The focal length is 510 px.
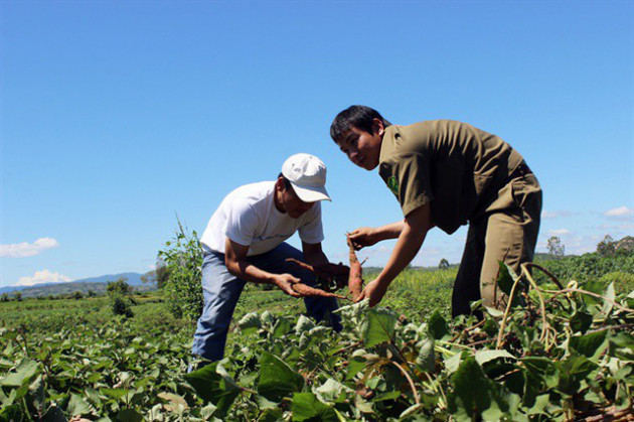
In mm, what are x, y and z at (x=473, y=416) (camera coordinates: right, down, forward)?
(233, 306, 764)

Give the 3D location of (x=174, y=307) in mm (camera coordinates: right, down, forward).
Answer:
(-3355, 2276, 12070)

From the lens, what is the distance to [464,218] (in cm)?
254

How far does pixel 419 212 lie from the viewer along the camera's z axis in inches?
89.0

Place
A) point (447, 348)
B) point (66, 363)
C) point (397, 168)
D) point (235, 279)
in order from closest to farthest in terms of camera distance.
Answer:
point (447, 348) < point (66, 363) < point (397, 168) < point (235, 279)

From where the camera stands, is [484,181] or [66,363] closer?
[66,363]

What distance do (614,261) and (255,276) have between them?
17.8 m

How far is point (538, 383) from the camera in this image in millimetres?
827

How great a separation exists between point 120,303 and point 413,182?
60.7 ft

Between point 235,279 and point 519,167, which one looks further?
point 235,279

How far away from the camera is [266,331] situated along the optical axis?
1.18 metres

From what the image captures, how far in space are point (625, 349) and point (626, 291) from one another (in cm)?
1185

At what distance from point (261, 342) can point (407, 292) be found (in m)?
13.0

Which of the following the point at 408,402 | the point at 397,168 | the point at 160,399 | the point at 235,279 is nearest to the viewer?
the point at 408,402

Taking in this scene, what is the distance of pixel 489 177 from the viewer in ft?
7.80

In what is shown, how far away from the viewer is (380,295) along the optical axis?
233 cm

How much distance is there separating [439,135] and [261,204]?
130 centimetres

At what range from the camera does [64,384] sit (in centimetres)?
160

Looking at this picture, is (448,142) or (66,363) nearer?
(66,363)

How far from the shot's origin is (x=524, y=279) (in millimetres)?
1148

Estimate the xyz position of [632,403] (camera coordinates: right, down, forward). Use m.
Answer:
(0.50, 0.31, 0.82)

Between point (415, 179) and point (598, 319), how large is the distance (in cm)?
128

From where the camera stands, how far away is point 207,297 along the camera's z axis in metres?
3.53
